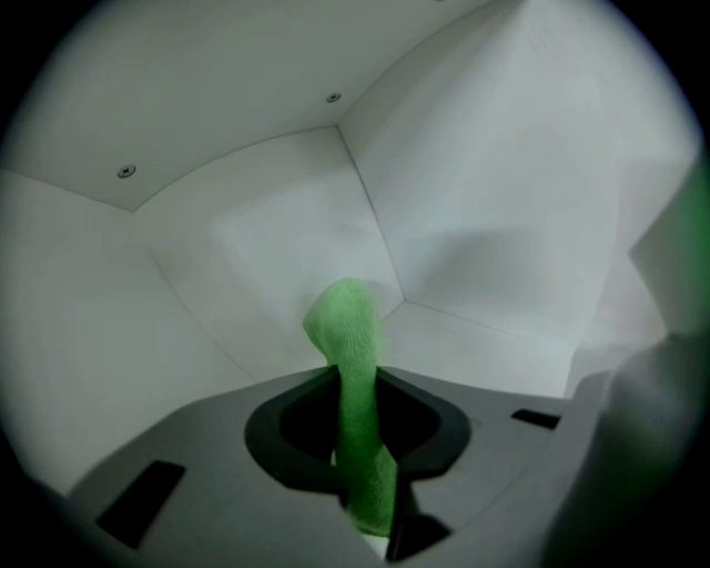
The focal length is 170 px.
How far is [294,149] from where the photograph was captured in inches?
6.25

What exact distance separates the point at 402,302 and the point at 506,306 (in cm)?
16.3

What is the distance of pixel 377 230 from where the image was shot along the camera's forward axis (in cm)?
23.6

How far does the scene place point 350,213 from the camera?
0.21 m

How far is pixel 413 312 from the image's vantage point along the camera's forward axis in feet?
0.83

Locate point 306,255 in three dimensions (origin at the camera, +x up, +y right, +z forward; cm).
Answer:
(3.3, -5.7, 19.1)

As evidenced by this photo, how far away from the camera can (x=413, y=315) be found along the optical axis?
0.812 ft

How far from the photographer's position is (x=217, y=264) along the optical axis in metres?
0.14

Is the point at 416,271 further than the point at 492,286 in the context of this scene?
Yes

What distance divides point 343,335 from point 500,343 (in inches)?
6.94

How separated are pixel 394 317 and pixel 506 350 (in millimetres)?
161

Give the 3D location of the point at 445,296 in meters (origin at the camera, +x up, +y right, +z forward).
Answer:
(-0.018, 0.120, 0.208)

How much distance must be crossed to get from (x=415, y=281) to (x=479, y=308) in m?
0.10

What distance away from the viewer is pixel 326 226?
198 millimetres

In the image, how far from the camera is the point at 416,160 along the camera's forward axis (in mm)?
137

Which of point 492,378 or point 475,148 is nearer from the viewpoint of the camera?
point 475,148

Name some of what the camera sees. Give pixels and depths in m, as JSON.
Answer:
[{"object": "green cloth", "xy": [354, 361], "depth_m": 0.095}]
